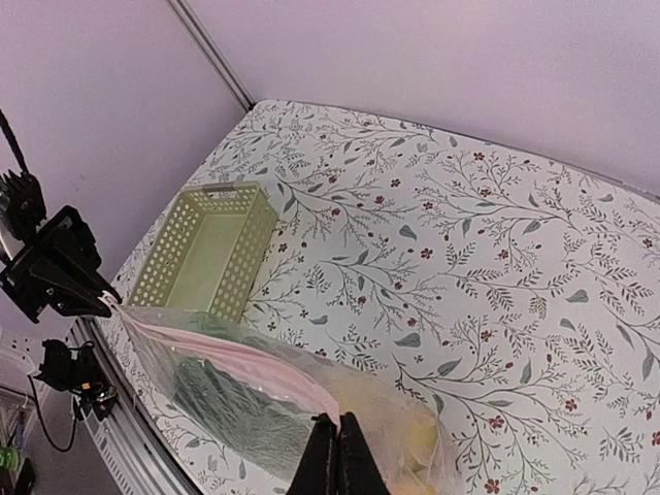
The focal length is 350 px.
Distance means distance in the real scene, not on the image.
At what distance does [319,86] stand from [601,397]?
73.9 centimetres

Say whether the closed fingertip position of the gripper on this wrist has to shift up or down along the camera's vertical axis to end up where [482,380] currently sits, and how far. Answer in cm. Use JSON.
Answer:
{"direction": "down", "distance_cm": 10.4}

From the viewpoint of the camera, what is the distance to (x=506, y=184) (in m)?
0.482

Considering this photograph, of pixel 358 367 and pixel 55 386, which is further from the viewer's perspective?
pixel 55 386

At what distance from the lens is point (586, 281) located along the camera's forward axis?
14.46 inches

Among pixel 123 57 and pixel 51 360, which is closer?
pixel 51 360

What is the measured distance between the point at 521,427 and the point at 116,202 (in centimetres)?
89.0

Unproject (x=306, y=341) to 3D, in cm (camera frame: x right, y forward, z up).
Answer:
(-3.5, 47.8, -13.4)

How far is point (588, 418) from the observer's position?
0.951 feet

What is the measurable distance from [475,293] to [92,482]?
768mm

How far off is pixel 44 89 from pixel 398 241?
754 mm

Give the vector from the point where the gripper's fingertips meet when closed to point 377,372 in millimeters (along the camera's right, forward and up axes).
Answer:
(57, 326, -106)

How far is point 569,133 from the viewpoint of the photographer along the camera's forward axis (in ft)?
1.390

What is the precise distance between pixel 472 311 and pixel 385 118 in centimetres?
41.9

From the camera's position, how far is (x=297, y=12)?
538 millimetres

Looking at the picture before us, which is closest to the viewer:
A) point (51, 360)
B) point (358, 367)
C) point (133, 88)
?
point (358, 367)

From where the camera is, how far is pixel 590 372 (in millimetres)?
314

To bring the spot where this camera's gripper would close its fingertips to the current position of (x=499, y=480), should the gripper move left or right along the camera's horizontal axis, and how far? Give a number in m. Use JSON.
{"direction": "right", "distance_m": 0.184}

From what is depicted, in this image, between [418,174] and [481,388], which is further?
[418,174]

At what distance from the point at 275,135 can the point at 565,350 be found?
690 mm

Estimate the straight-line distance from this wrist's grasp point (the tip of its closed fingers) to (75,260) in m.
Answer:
0.260

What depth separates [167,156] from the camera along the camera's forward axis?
0.796 m

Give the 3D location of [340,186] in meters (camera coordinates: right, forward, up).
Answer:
(0.016, 0.604, 0.103)

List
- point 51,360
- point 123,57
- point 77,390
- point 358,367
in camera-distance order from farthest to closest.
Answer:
point 123,57, point 77,390, point 51,360, point 358,367

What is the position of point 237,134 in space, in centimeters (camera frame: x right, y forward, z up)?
(-23.5, 83.0, 27.8)

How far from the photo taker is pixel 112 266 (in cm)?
76.7

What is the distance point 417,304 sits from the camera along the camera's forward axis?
446mm
